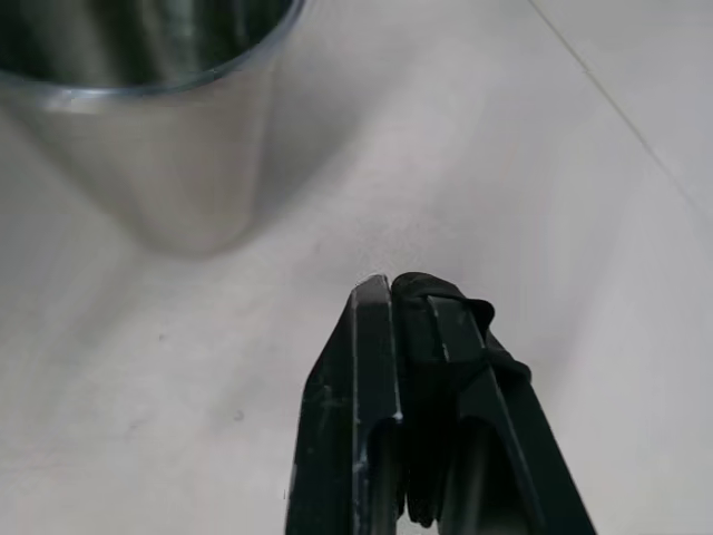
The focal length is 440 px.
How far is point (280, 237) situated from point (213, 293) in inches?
1.18

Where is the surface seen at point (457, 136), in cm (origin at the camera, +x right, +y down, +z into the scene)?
(4.7, -5.7, 19.6)

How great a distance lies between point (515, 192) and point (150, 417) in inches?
6.85

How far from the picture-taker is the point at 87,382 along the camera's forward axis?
0.126m

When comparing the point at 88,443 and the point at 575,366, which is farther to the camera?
the point at 575,366

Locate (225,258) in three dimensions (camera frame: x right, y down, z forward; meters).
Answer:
(-0.042, -0.003, 0.147)

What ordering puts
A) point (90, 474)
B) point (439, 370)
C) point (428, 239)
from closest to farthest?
point (439, 370) < point (90, 474) < point (428, 239)

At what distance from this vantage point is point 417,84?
7.48 inches

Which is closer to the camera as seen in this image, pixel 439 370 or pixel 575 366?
pixel 439 370

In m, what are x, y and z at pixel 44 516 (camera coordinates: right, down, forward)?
(-0.083, 0.068, 0.118)

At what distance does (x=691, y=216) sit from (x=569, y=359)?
0.138 meters

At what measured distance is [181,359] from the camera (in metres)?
0.137

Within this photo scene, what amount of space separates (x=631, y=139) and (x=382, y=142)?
0.162 metres

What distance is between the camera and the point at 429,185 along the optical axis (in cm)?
18.6

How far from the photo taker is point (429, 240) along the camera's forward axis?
0.599 feet

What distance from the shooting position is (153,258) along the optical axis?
138mm

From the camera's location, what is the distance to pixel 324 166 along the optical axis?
6.57 inches

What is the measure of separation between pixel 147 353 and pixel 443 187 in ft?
0.428

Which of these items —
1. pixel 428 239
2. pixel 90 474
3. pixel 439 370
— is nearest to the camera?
pixel 439 370

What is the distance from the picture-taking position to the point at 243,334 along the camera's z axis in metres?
0.146

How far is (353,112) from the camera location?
175 mm

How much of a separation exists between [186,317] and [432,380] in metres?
0.100

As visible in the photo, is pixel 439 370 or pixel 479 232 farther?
pixel 479 232
